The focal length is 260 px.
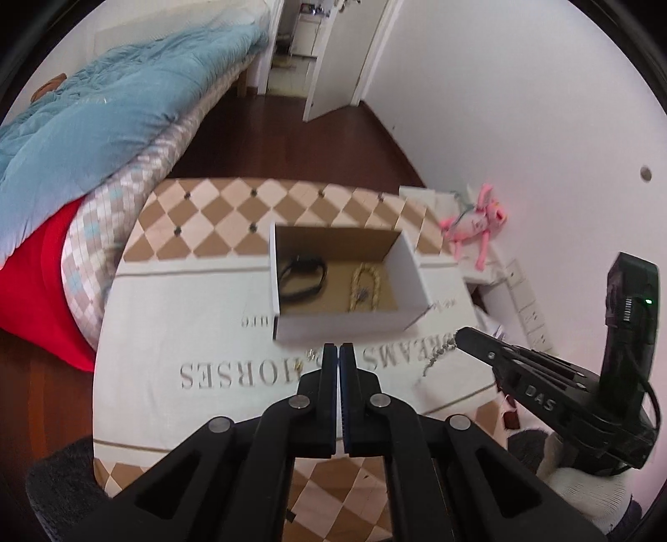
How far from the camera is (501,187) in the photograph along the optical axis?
783 mm

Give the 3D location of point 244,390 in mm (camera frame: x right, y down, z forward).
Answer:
(-100, 116, 251)

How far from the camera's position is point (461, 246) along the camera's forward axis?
0.891 metres

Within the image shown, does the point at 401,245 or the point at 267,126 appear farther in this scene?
the point at 267,126

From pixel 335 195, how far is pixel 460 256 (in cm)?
61.2

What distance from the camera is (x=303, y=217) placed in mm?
405

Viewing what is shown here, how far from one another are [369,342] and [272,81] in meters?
2.849

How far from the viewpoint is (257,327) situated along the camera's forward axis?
0.294 meters

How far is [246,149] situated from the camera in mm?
1204

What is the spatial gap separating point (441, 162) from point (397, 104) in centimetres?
70.8

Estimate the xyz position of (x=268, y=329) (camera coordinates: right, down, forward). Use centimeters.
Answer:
(-8.0, 5.5, 29.6)

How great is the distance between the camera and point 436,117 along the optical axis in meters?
1.076

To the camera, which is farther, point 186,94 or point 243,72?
point 243,72

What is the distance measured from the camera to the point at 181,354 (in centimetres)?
24.9

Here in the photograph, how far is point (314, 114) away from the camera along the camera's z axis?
1539mm

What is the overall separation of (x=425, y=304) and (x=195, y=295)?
286 mm

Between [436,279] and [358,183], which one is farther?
[358,183]
